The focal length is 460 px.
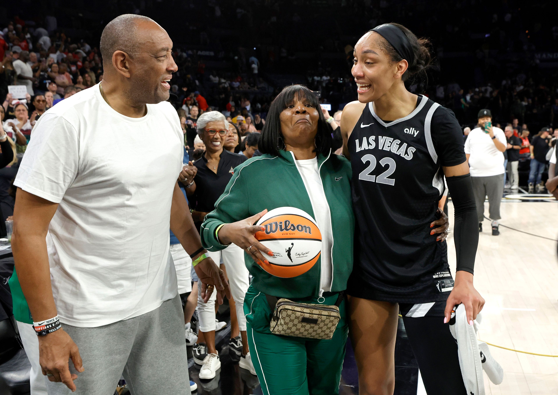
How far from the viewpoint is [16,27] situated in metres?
12.0

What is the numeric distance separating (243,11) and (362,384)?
774 inches

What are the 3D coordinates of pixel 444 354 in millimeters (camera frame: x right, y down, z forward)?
(660, 626, 1856)

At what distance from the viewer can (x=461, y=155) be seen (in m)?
1.85

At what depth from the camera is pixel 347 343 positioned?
3941 mm

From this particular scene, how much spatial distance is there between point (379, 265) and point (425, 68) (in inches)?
35.5

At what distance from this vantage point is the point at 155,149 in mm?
1636

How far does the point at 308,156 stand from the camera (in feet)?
6.77

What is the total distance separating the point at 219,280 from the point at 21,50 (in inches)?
442

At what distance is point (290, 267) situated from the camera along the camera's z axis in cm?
178

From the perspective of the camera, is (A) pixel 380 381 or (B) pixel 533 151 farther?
(B) pixel 533 151

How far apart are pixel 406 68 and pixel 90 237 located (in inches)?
54.8

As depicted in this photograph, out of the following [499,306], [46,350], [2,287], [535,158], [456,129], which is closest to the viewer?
[46,350]

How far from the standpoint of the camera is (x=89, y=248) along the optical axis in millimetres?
1519

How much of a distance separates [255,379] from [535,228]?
648 centimetres

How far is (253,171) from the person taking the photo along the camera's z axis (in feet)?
6.49

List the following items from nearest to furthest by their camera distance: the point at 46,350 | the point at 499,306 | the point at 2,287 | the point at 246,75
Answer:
the point at 46,350
the point at 2,287
the point at 499,306
the point at 246,75

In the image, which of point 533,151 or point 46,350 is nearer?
point 46,350

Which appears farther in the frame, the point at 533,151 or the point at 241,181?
the point at 533,151

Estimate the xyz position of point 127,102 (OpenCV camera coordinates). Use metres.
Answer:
(-0.53, -0.33, 1.61)

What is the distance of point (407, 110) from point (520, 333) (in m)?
2.87

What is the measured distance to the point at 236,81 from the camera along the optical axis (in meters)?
16.5

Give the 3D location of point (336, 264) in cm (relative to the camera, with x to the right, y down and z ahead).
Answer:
(24, 28, 192)
